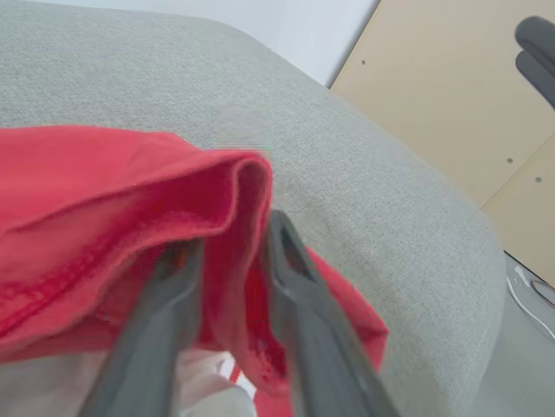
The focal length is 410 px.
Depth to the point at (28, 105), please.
About 0.7 feet.
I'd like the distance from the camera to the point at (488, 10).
About 3.5 feet.
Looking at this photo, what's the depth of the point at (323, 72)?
About 4.2 feet.
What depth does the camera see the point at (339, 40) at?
About 4.0 feet.
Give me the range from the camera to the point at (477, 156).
About 4.0 feet.
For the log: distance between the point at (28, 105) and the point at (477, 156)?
About 4.0 feet.
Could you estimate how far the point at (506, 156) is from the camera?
About 3.8 feet.
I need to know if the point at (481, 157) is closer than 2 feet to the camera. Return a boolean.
False
